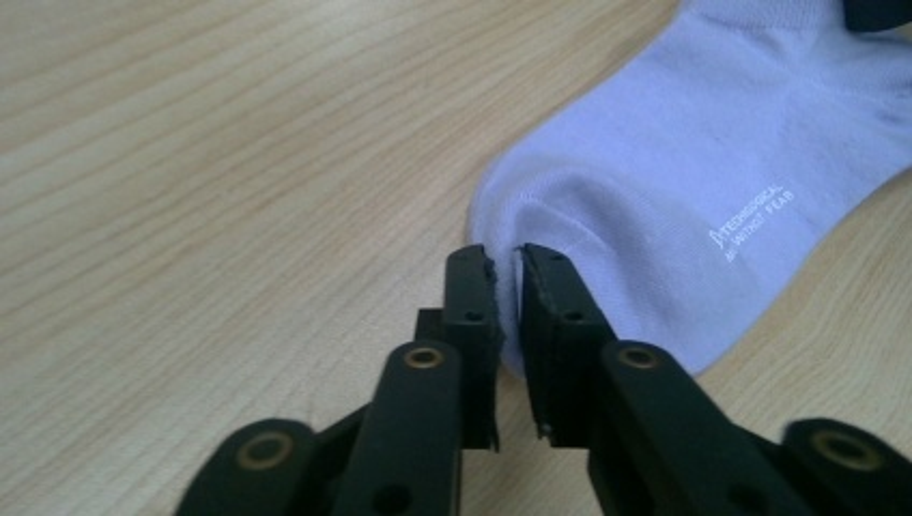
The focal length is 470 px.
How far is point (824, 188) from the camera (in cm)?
14.7
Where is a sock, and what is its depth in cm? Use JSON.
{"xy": [685, 181], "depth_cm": 13.7}
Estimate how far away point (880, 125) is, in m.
0.157
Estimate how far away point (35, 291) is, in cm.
11.4
